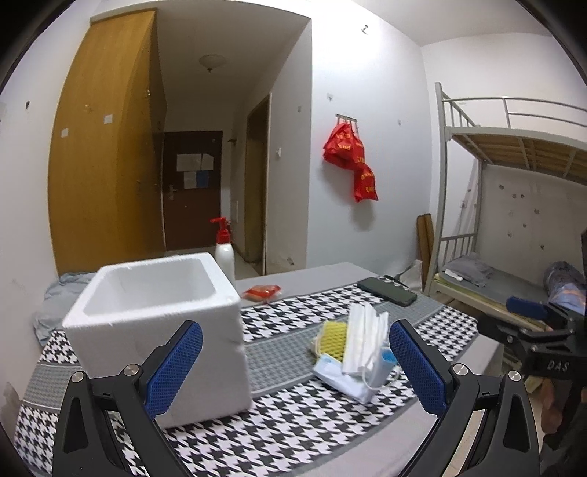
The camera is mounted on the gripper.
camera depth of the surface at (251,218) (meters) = 2.92
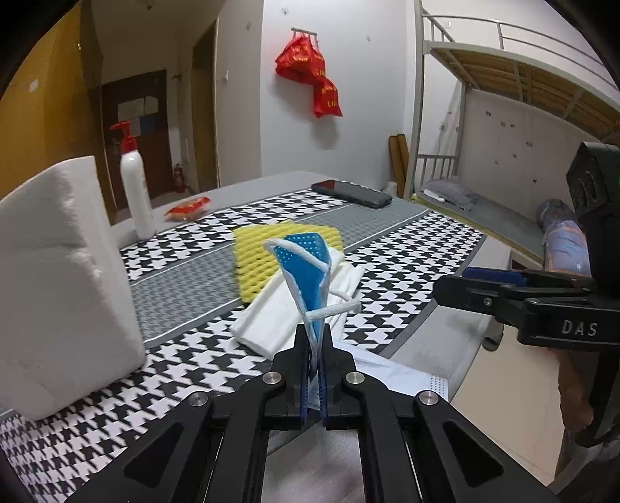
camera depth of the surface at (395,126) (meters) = 1.92
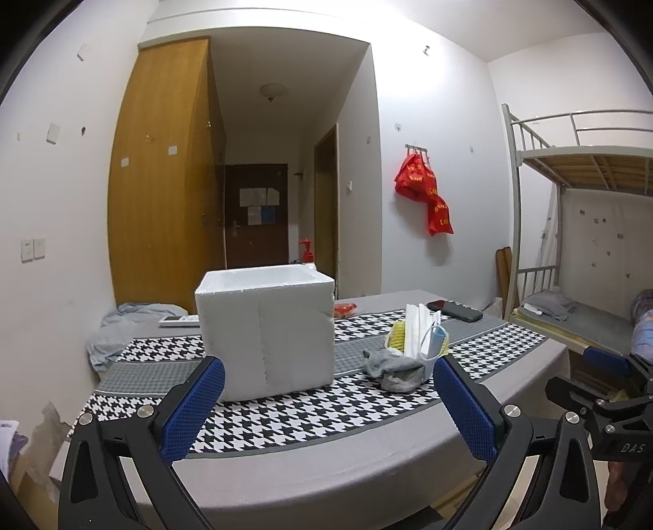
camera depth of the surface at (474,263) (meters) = 1.97
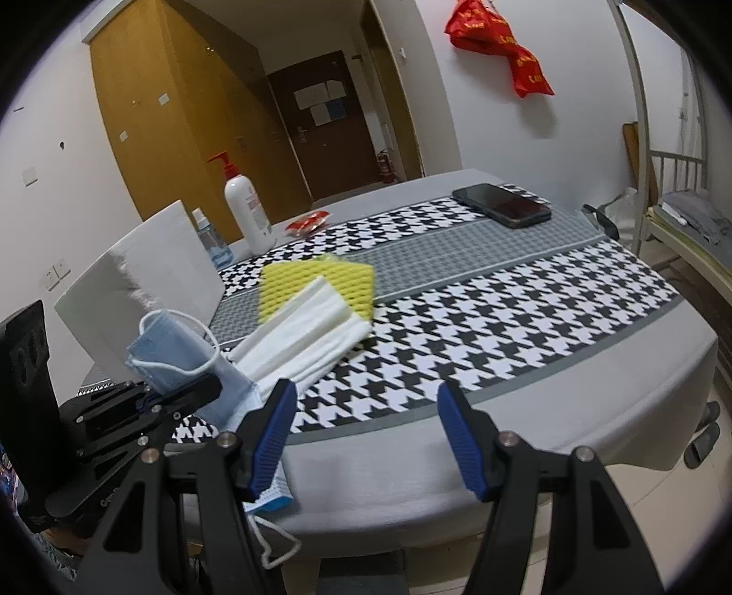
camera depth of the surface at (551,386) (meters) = 0.14
